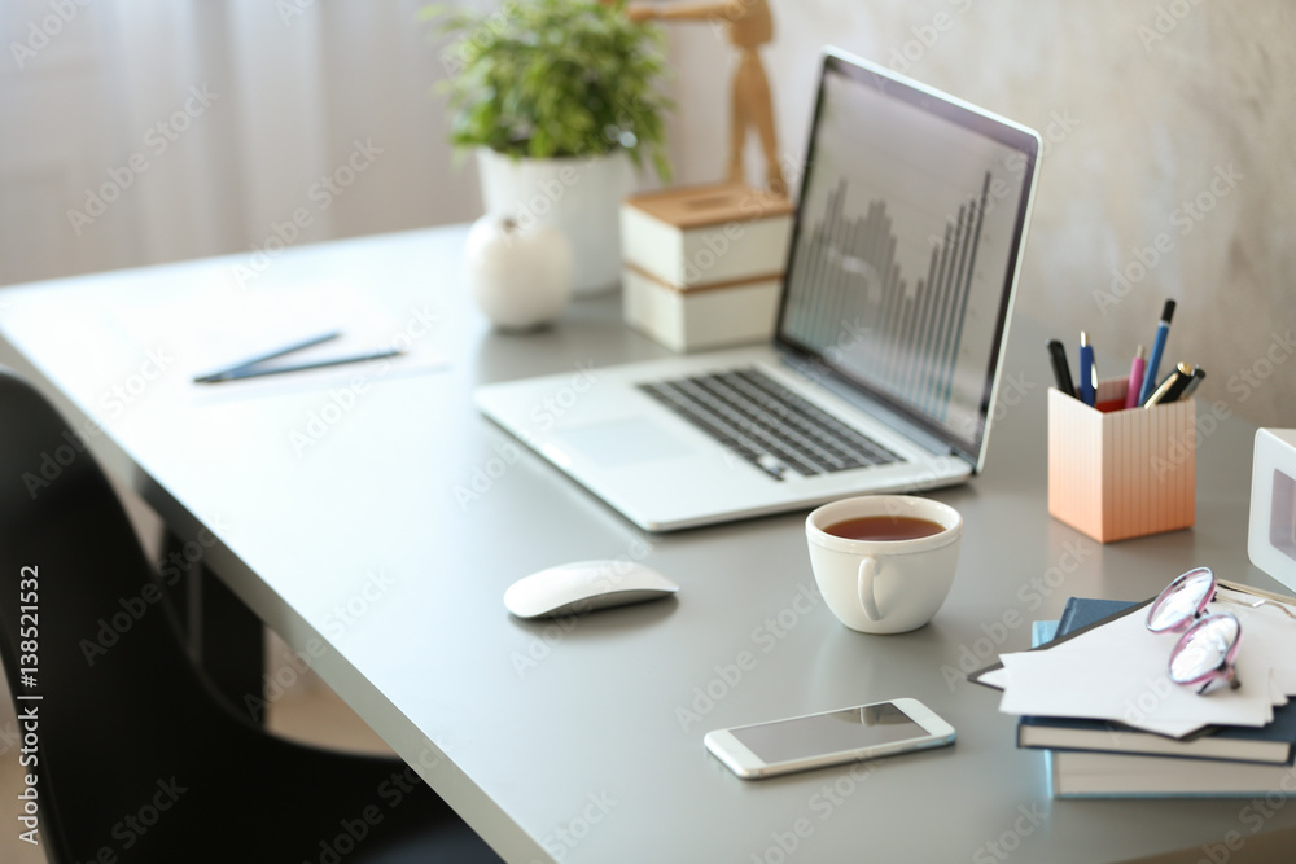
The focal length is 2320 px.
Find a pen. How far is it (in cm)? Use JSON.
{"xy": [300, 367], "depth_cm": 178.3}
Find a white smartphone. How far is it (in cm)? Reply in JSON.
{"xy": [828, 737], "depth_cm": 123.8}
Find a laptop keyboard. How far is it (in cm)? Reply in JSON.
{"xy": [769, 424], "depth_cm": 163.9}
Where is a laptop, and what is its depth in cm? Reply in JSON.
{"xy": [836, 332], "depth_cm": 173.4}
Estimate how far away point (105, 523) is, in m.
1.555
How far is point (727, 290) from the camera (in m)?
1.827
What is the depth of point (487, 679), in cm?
131.0
